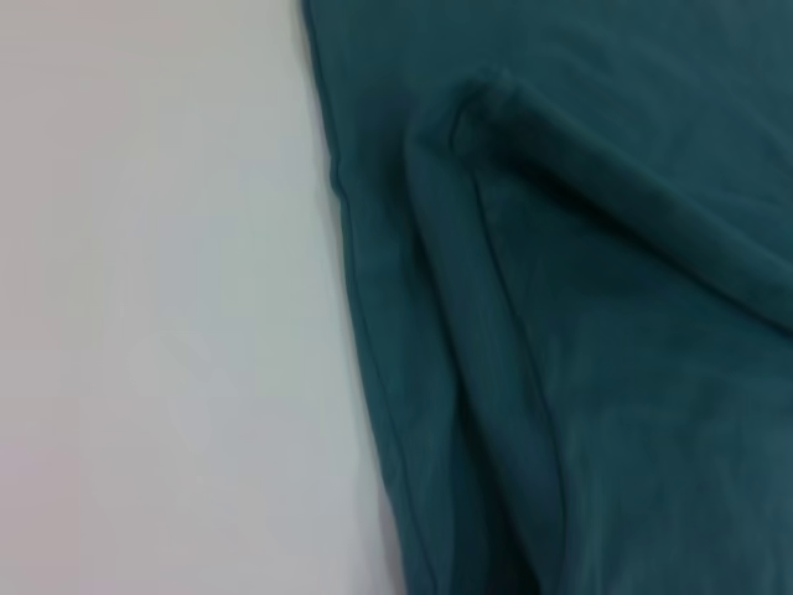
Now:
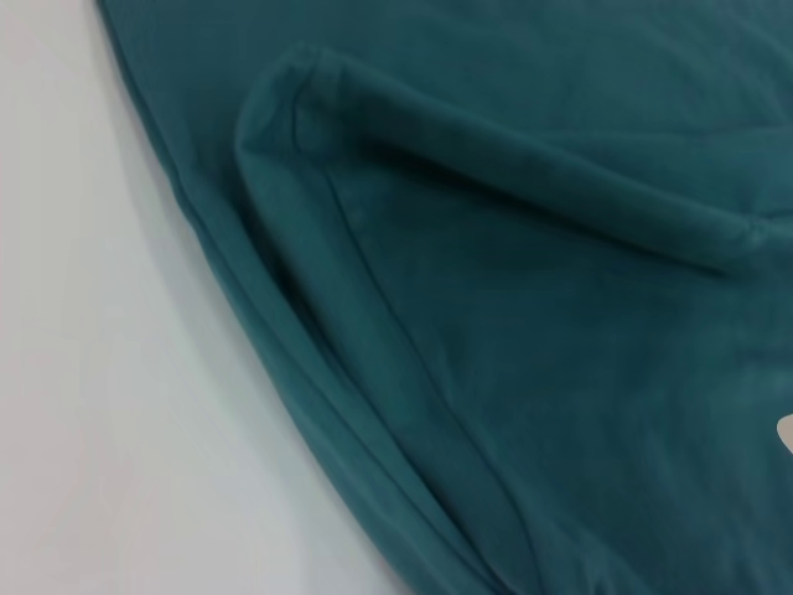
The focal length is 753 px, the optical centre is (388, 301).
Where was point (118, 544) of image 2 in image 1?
[272, 453]
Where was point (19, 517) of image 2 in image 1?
[196, 412]
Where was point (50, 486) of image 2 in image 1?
[223, 392]
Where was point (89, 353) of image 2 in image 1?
[263, 288]
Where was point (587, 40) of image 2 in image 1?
[701, 103]
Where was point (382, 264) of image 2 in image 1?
[508, 263]
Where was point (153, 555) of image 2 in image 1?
[298, 468]
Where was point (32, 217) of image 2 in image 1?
[228, 163]
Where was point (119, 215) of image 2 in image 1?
[297, 176]
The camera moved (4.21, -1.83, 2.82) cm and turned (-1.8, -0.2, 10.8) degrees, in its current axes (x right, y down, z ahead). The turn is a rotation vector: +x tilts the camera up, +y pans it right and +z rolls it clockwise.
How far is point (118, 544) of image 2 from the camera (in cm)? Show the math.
Same point in image 1: (272, 453)
Lens distortion: small
Corrected for the turn = (272, 453) rotated by (1.8, 0.2, -10.8) degrees = (303, 447)
Disparity in x = 303 − 118 = 185 px
Pixels from centre = 303 − 388 = -85 px
Depth = (focal length × move right − pixels from centre × move ahead) ÷ disparity = (753 × 4.21 − (-85) × 2.82) ÷ 185 = (3170.13 − (-239.7)) ÷ 185 = 3409.83 ÷ 185 = 18.4 cm
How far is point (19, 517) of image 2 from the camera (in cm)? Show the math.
Same point in image 1: (196, 412)
Lens distortion: small
Corrected for the turn = (196, 412) rotated by (1.8, 0.2, -10.8) degrees = (222, 421)
Disparity in x = 222 − 19 = 203 px
Pixels from centre = 222 − 388 = -166 px
Depth = (focal length × move right − pixels from centre × move ahead) ÷ disparity = (753 × 4.21 − (-166) × 2.82) ÷ 203 = (3170.13 − (-468.12)) ÷ 203 = 3638.25 ÷ 203 = 17.9 cm
